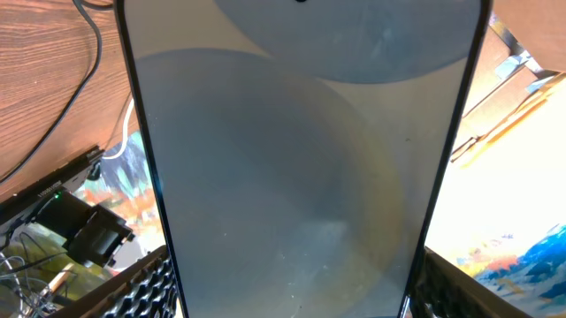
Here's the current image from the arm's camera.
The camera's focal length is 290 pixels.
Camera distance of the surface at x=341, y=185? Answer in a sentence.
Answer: I'd say 0.079 metres.
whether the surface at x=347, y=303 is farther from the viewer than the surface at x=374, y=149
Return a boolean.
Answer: True
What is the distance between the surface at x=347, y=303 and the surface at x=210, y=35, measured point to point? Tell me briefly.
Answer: Straight line: 0.090 metres.
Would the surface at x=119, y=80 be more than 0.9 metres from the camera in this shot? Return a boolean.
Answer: False
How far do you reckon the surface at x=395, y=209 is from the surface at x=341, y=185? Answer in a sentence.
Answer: They're about 0.017 metres apart.
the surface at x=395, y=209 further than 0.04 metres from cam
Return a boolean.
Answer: True
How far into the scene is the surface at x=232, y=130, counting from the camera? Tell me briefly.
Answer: 0.074 metres or so.
